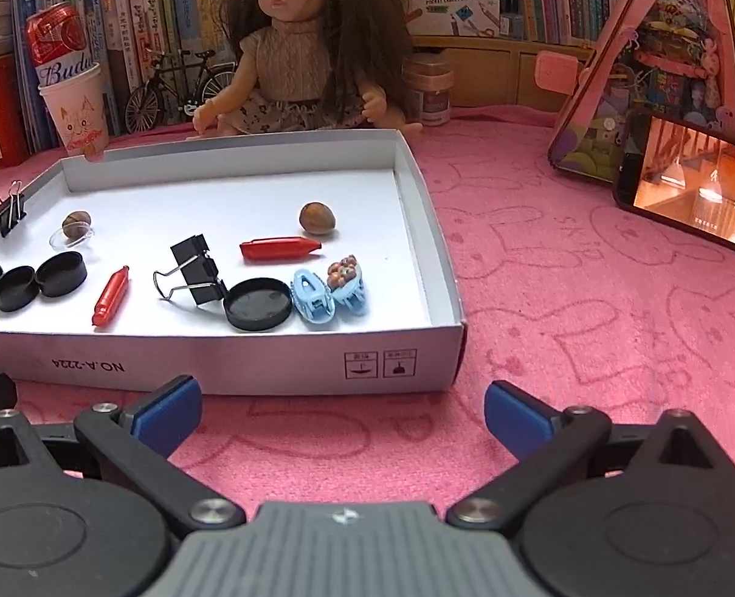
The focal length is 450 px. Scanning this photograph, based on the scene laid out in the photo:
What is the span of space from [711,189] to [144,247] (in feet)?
1.338

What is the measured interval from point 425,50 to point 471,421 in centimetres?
42.7

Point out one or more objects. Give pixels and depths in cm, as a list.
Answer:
- shallow white box [255,365]: 16.3 cm
- black binder clip [198,273]: 20.9 cm
- phone [707,188]: 26.5 cm

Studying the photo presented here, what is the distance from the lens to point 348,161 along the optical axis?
343mm

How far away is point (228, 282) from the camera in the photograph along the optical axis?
9.32 inches

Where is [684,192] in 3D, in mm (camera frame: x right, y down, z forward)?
(242, -76, 275)

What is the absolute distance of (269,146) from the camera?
33.4cm

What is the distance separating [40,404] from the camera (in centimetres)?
16.3

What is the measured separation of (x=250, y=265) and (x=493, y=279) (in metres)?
0.135

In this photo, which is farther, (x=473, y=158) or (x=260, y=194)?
(x=473, y=158)

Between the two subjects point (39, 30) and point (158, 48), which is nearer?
point (39, 30)

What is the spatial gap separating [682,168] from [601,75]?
0.096m

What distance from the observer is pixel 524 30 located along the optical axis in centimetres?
43.9

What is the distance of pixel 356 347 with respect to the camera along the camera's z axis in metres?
0.159

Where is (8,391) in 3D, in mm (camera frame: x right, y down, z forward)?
(-140, 39, 134)

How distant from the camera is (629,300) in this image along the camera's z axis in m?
0.223

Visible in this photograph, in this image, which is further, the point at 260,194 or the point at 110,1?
the point at 110,1

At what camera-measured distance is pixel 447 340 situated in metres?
0.160
